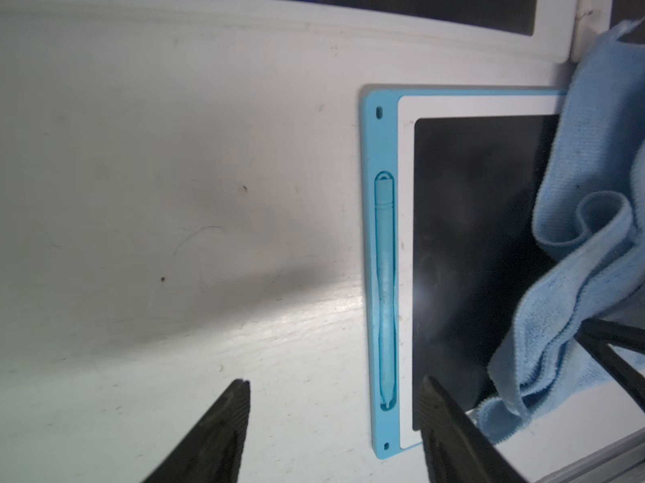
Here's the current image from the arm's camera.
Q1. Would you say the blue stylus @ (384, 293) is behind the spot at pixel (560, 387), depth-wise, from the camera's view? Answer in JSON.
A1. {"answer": false}

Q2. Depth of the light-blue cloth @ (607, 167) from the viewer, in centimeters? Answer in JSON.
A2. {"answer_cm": 15}

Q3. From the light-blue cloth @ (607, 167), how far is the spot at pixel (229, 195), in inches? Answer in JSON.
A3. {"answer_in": 8}

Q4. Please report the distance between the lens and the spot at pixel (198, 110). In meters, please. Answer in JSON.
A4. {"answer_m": 0.10}

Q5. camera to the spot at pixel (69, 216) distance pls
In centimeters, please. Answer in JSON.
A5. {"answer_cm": 10}

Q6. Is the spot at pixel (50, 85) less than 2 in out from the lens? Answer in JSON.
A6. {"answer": false}

